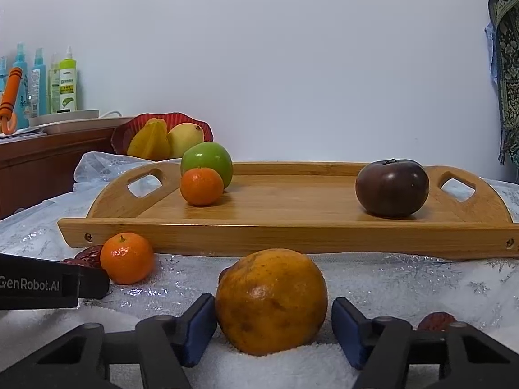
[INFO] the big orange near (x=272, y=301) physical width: 4 centimeters
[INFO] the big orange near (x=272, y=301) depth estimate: 12 centimeters
